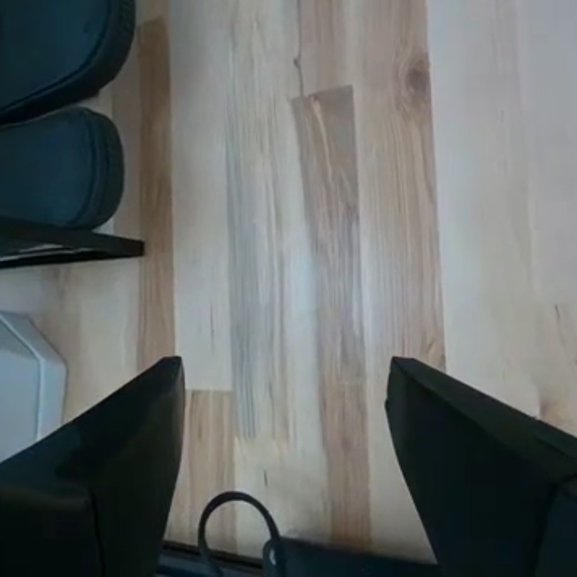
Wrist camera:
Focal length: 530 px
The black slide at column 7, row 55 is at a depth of thirty-six centimetres.
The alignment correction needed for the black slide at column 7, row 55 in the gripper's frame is seventeen centimetres to the left and eight centimetres up.
